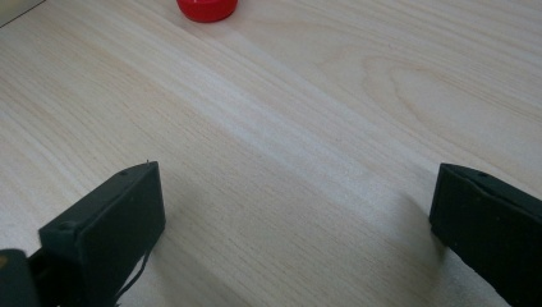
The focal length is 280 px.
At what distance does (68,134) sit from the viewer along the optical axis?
0.11m

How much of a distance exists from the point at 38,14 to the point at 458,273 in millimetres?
224

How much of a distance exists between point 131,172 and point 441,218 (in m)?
0.09

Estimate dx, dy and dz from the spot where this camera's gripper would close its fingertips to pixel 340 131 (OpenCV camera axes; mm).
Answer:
(20, -16, 1)

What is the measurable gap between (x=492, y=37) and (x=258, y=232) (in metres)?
0.15

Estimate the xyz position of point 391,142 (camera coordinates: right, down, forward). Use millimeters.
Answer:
(48, -4, 111)

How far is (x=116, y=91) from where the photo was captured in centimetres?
12.3

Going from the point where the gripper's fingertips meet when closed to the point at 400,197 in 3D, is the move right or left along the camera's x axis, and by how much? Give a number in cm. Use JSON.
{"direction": "right", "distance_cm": 3.8}

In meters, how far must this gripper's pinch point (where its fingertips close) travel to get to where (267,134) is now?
0.02

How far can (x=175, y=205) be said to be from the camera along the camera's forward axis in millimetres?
100

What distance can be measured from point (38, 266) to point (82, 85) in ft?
0.33

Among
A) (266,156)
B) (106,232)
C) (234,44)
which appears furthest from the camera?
(234,44)

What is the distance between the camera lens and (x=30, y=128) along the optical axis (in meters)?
0.12

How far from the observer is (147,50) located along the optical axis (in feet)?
0.44

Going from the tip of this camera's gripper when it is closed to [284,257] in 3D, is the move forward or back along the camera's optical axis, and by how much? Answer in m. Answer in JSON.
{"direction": "back", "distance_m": 0.021}

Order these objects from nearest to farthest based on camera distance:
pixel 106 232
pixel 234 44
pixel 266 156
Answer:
pixel 106 232, pixel 266 156, pixel 234 44

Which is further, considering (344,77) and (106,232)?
(344,77)

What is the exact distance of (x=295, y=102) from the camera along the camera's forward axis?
12.0 centimetres

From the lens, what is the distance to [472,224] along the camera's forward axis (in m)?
0.07

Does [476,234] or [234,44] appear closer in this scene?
[476,234]

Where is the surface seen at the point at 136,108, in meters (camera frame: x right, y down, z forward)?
(-0.058, -0.019, 0.119)

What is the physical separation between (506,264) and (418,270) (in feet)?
0.10

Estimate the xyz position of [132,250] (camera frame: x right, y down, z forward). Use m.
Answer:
(-0.034, 0.024, 0.067)

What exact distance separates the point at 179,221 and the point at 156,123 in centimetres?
4.4

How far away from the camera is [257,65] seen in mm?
130

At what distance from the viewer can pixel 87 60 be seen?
0.13 m

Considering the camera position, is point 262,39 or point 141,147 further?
point 262,39
